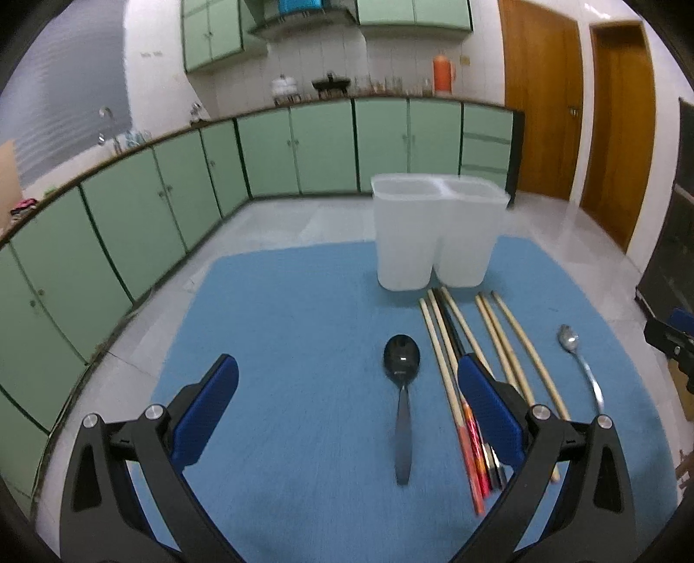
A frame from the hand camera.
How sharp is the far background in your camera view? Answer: Slightly soft and blurry
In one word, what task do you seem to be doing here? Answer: Sorting
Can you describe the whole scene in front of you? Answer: I'm looking at a blue surface in a kitchen, with a white two-compartment holder standing on it near spoons and several chopsticks. Pale green cabinets run along the walls behind, with a pot and other items on the counter and wooden doors at the right. Dark gripper fingers with blue pads are in the foreground.
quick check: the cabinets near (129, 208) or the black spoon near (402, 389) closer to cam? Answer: the black spoon
